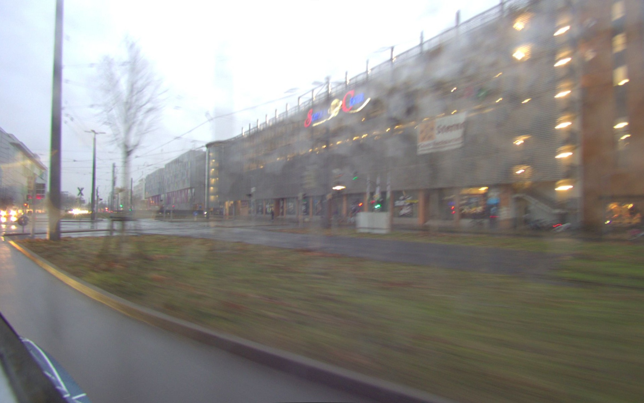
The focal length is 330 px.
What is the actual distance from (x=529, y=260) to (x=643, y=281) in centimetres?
332

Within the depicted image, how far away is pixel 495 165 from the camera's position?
36128mm

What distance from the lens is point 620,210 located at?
3552 cm

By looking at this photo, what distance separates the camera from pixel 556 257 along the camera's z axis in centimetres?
1222

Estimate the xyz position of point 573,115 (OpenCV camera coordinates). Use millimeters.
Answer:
(24859, -7958, 32439)

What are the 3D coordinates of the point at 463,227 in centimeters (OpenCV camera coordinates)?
(1717, 305, 3928)

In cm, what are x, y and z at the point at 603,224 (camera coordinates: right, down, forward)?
(2806, 226, 3281)

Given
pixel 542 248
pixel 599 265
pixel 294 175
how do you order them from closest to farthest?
pixel 599 265, pixel 542 248, pixel 294 175

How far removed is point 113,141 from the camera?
8.83 metres

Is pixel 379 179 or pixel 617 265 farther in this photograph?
pixel 379 179

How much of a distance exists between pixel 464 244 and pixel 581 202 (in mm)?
24527

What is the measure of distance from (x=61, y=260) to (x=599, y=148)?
141ft

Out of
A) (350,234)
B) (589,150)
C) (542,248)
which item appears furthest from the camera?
(589,150)

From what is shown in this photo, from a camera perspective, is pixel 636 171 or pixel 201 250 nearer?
pixel 201 250

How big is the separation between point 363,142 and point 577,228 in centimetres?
2979

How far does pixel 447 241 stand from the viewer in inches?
703

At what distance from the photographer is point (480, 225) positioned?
37.5 m

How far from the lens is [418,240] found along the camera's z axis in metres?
18.8

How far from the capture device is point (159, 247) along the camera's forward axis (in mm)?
14403

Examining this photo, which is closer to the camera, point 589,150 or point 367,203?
point 589,150

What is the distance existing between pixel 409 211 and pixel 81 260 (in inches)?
1630

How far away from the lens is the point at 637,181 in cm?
3084

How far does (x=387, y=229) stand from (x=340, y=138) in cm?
4418
